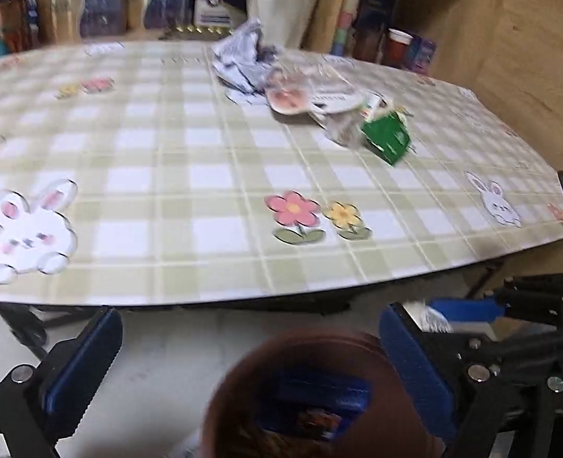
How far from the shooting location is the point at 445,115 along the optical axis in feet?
1.732

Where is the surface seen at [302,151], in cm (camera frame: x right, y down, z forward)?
(2.1, -7.5, 30.8)

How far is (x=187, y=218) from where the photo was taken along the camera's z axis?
0.216 metres

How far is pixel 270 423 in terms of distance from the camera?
421 millimetres

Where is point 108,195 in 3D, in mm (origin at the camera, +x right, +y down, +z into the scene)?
(-128, -24, 214)

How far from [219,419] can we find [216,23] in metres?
0.918

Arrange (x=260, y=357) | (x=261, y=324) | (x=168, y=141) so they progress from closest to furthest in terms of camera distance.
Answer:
1. (x=168, y=141)
2. (x=260, y=357)
3. (x=261, y=324)

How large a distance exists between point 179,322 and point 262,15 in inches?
27.64

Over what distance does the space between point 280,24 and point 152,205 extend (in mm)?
592

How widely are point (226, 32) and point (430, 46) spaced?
61.3 cm

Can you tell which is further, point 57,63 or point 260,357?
point 57,63

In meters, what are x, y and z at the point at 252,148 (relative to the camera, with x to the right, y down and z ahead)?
(-0.027, -0.075, 0.294)

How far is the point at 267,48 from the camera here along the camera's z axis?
0.427 meters

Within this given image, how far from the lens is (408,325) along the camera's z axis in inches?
3.81

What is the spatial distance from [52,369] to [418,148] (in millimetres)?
420

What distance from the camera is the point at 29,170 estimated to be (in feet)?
0.691

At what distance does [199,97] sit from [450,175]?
1.040ft

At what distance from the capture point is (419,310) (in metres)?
0.217

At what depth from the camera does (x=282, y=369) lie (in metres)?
0.373

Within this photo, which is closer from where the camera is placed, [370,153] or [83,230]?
[83,230]

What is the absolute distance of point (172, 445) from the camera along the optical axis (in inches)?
17.84

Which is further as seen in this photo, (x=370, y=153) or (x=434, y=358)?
(x=370, y=153)

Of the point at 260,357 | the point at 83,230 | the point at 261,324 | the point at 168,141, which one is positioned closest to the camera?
the point at 83,230
